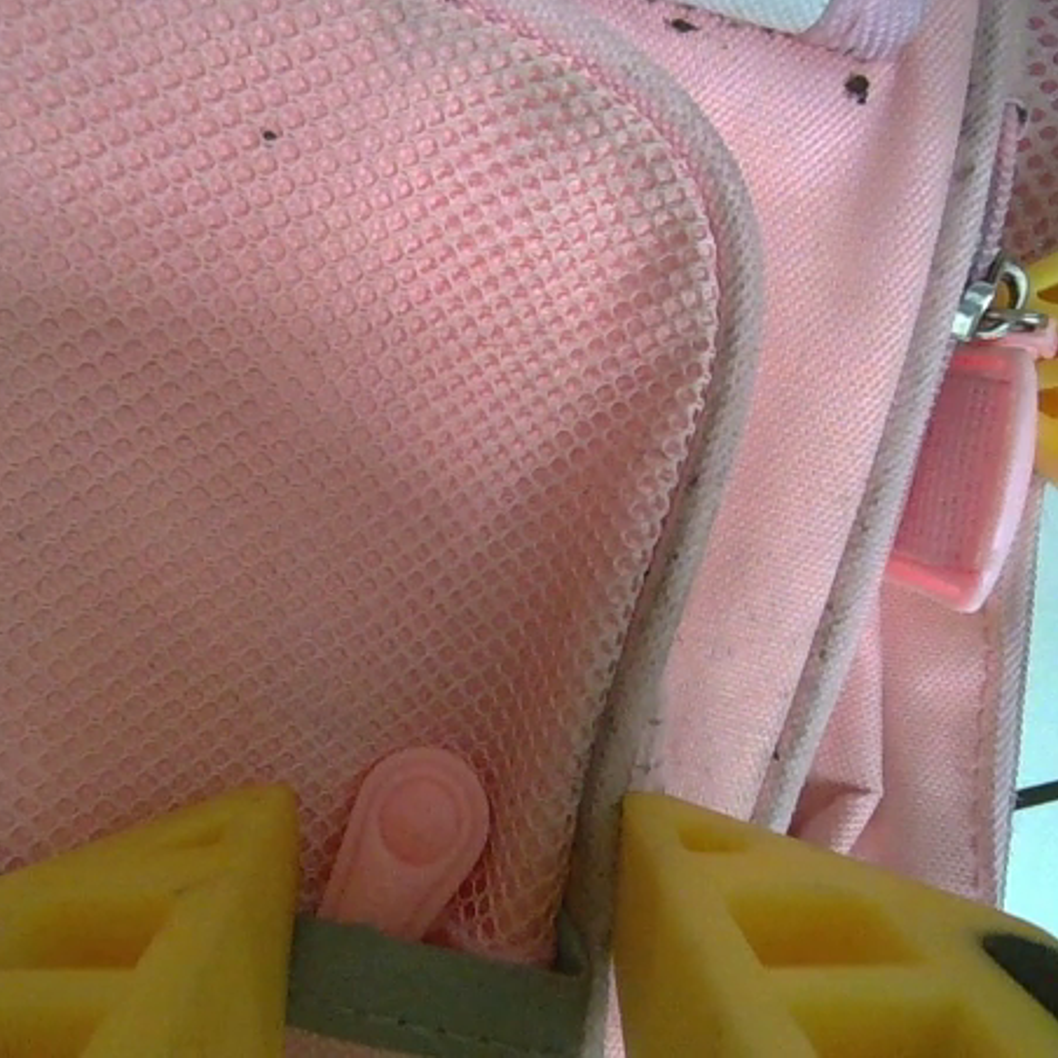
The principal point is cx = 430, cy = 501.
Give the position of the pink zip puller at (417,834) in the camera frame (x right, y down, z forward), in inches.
(0.0, 1.2, 3.3)

